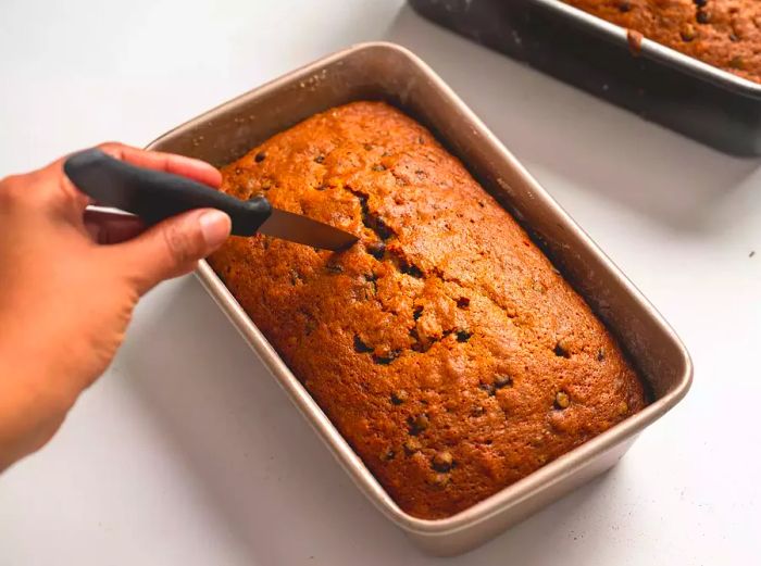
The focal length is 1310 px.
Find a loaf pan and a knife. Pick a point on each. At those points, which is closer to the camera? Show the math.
Loaf pan: at (519, 199), depth ≈ 60.2 cm
Knife: at (189, 197), depth ≈ 48.9 cm
Compare the depths: 48.9 < 60.2
Closer: knife
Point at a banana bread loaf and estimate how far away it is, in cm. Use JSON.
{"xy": [422, 311], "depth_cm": 56.9}
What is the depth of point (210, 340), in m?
0.649
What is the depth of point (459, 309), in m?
0.569
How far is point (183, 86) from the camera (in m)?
0.719
